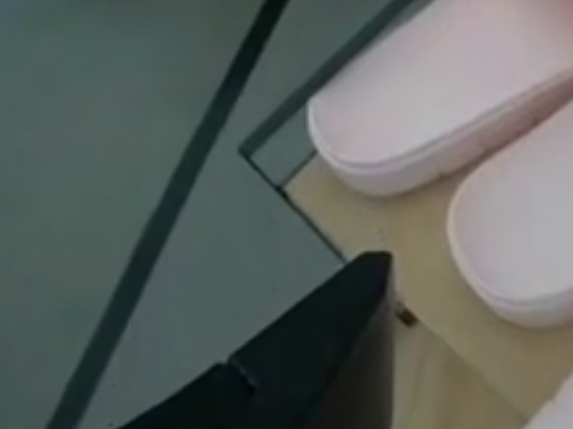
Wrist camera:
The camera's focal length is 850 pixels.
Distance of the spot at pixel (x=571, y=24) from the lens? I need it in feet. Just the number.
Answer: 1.1
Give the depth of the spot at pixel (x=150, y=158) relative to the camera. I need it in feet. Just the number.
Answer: 6.6
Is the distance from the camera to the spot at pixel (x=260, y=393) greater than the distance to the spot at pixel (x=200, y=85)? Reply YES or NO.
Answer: NO
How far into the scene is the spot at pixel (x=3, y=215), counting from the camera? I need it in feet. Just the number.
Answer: 7.1
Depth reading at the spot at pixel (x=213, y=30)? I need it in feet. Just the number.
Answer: 7.1
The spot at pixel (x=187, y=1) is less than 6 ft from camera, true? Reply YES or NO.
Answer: NO
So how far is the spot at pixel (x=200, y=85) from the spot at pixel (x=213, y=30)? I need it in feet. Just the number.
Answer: 0.6
